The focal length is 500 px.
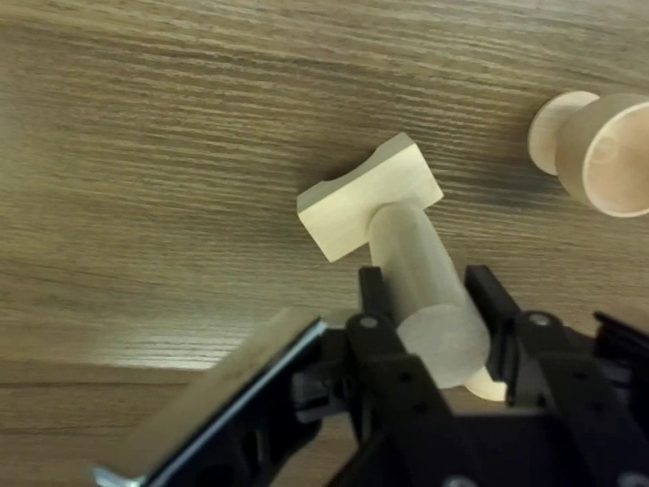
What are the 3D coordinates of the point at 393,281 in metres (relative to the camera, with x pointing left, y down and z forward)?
(-0.023, 0.012, 0.163)

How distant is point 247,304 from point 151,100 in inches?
4.66

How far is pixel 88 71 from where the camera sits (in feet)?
0.77

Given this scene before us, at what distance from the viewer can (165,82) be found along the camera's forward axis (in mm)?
237

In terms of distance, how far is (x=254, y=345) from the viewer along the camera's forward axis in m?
0.12

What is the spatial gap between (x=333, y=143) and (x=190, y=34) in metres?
0.08

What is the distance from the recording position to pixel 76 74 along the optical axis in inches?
9.25

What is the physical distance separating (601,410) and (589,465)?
16mm

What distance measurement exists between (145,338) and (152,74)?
14.8cm

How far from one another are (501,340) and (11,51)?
24.1 centimetres

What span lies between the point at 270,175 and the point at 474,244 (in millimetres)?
119

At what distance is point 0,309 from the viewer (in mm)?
283

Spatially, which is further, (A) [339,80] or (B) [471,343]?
(A) [339,80]

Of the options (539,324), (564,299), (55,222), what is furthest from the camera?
(564,299)

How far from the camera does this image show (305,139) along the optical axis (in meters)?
0.25

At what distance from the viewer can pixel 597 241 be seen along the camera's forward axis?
27.6 cm

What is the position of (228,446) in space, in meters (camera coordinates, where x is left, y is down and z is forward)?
(0.018, 0.039, 0.096)

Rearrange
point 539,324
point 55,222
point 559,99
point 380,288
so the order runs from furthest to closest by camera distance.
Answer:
point 55,222, point 559,99, point 380,288, point 539,324

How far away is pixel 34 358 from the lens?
0.972ft

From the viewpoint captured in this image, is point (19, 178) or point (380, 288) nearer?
point (380, 288)

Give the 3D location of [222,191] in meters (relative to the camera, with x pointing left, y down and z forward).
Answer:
(0.052, -0.027, 0.258)

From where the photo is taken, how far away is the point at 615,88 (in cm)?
24.2

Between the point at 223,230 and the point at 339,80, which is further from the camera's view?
the point at 223,230
